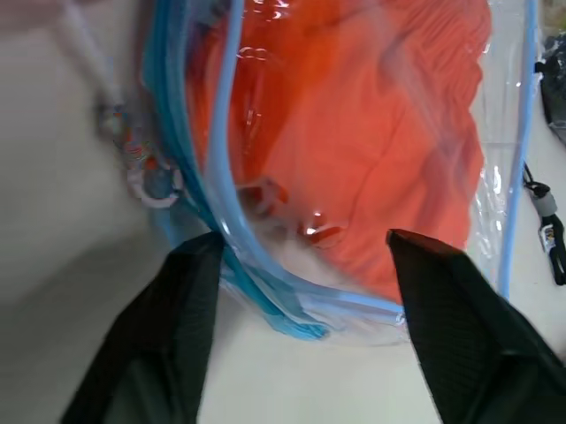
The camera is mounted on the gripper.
- the spot at pixel x=532, y=334/the spot at pixel x=141, y=223 closer to camera: the spot at pixel x=532, y=334
- the spot at pixel x=66, y=266 camera depth: 9 centimetres
- distance from camera to the spot at pixel x=183, y=192: 10 centimetres
- the spot at pixel x=327, y=252 distance from viewpoint: 14 centimetres
